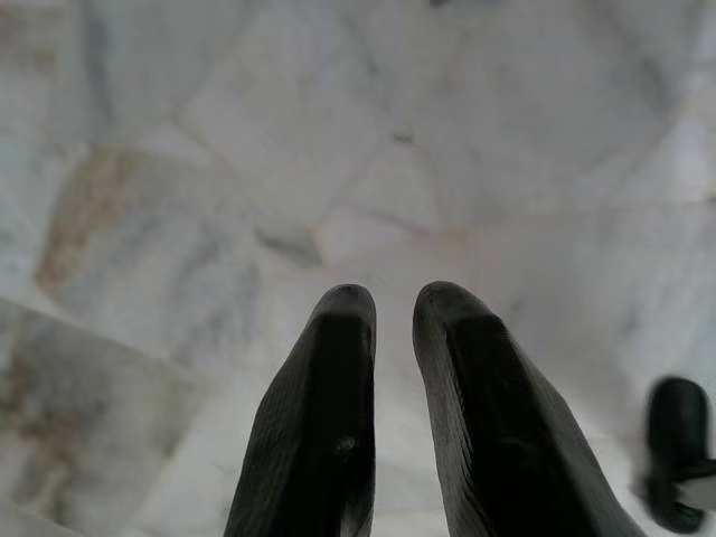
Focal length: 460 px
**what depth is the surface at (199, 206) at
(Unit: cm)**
Roughly 82.0 cm from the viewpoint.

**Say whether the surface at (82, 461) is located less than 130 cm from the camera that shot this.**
Yes.

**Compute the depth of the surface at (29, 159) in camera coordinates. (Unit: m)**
Maybe 0.881 m.

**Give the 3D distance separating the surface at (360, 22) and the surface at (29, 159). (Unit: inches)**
27.3 in

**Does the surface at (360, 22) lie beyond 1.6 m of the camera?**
No.

